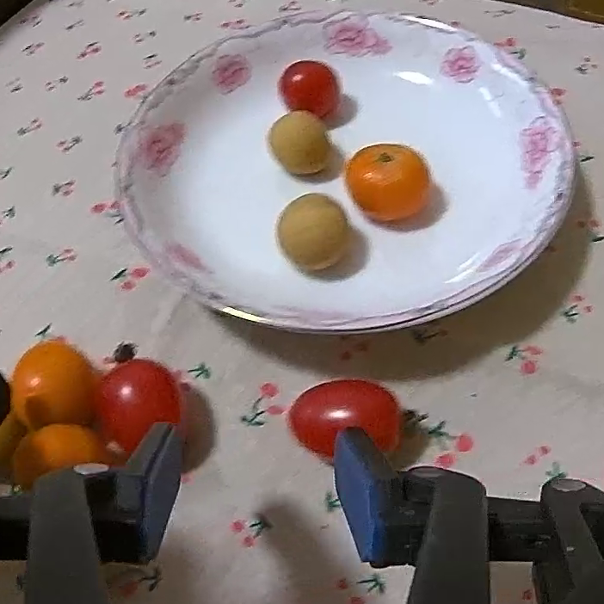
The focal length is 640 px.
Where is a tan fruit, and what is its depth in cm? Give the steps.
Pixel: (314, 227)
Edges: (288, 206), (340, 258)
Apparent span = √((340 - 288)² + (258 - 206)²) = 74 px
Physical span ≈ 2.7 cm
Distance from the camera = focal length × physical span / apparent span = 640 × 2.7 / 74 = 23.4 cm
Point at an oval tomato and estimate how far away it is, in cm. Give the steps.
Pixel: (137, 394)
Edges: (99, 422), (176, 378)
Apparent span = √((176 - 99)² + (422 - 378)²) = 89 px
Physical span ≈ 3.1 cm
Distance from the camera = focal length × physical span / apparent span = 640 × 3.1 / 89 = 22.3 cm
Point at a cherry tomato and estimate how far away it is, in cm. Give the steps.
Pixel: (333, 406)
Edges: (288, 424), (400, 412)
Apparent span = √((400 - 288)² + (424 - 412)²) = 113 px
Physical span ≈ 3.6 cm
Distance from the camera = focal length × physical span / apparent span = 640 × 3.6 / 113 = 20.4 cm
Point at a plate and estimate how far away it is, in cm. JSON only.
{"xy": [204, 193], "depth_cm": 27.7}
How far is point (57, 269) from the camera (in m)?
0.277
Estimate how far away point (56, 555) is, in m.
0.071
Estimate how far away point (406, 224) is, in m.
0.255
